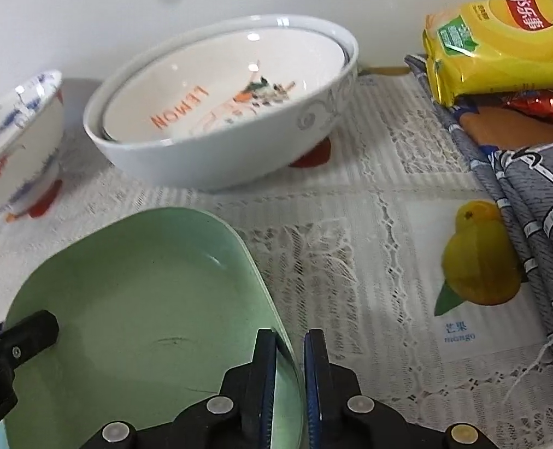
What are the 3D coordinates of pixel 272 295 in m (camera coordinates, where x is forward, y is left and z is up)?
(0.171, 0.002, -0.036)

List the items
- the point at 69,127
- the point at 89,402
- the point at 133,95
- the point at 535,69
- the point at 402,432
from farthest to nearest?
the point at 69,127
the point at 133,95
the point at 535,69
the point at 89,402
the point at 402,432

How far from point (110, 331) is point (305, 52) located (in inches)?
9.57

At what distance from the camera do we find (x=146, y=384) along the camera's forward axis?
14.0 cm

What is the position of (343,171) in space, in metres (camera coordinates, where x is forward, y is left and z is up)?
(0.220, -0.045, 0.036)

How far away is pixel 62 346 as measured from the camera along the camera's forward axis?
14.5cm

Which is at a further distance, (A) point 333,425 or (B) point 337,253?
(B) point 337,253

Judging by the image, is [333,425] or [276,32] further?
[276,32]

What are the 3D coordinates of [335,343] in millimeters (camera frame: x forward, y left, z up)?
(151, -28, -56)

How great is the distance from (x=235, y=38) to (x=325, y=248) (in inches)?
8.49

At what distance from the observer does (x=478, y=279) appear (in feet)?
0.512

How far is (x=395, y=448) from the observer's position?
0.056m

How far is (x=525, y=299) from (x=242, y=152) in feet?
0.569

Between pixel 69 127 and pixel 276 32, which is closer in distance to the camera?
pixel 276 32

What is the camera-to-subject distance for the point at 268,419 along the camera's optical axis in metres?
0.072

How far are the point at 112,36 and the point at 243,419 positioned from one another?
36.4cm

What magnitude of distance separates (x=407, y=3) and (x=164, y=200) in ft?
0.982

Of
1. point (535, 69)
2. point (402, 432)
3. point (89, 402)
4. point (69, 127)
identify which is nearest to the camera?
point (402, 432)

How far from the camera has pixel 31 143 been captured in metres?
0.219

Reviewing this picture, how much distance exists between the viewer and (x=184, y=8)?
274 mm

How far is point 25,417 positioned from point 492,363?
23.4 centimetres

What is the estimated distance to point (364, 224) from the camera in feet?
0.616

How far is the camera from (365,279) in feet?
0.553
